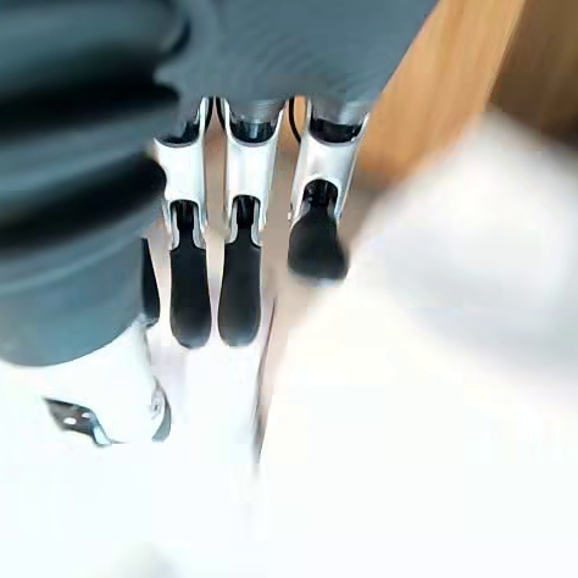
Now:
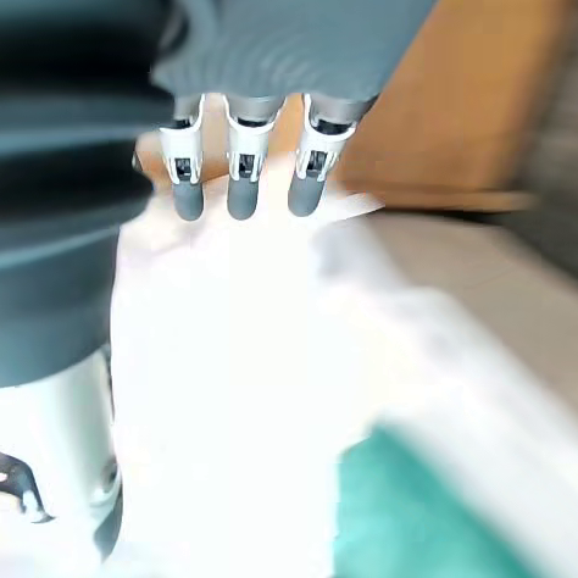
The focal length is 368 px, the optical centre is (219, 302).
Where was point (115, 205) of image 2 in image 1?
on the gripper
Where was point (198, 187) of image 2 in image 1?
moved
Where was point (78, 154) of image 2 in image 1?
on the gripper
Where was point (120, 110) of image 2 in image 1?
on the gripper
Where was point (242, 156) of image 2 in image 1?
moved
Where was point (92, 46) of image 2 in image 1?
on the gripper
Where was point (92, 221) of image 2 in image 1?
on the gripper
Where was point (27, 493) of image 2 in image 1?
on the gripper
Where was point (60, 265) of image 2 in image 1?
on the gripper
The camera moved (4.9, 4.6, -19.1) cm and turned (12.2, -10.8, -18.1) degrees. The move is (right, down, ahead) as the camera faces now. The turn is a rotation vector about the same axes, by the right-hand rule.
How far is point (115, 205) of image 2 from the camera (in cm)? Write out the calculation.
Match in image 1: it moves with the camera, so can't triangulate
Depth ≈ 6.2 cm
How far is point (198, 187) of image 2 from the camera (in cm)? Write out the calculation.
Match in image 1: it moved, so can't triangulate
Depth ≈ 16.7 cm
